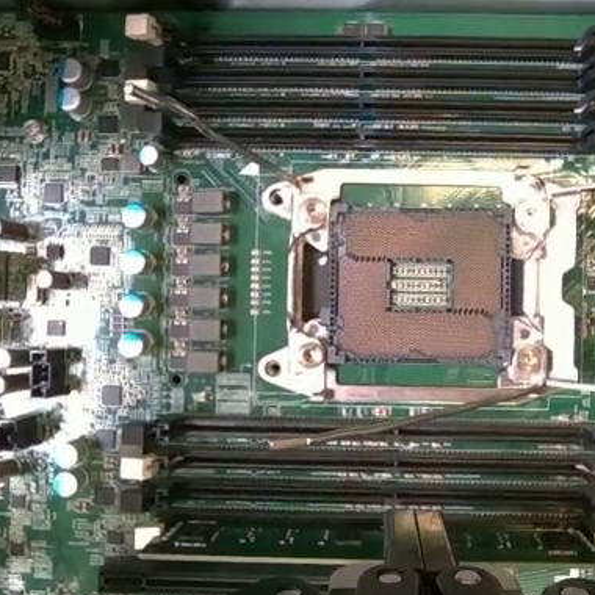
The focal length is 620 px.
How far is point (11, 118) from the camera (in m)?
0.208
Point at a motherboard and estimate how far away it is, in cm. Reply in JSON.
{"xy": [559, 232], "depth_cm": 19.4}
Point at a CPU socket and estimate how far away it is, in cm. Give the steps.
Pixel: (426, 273)
Edges: (288, 285), (561, 285)
Size in the image = 561 - 288 = 273 px
Physical size ~ 8.6 cm
Depth = focal length * physical size / size in the image = 620 * 8.6 / 273 = 19.5 cm
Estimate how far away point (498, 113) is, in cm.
20.1
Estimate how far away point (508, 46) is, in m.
0.202
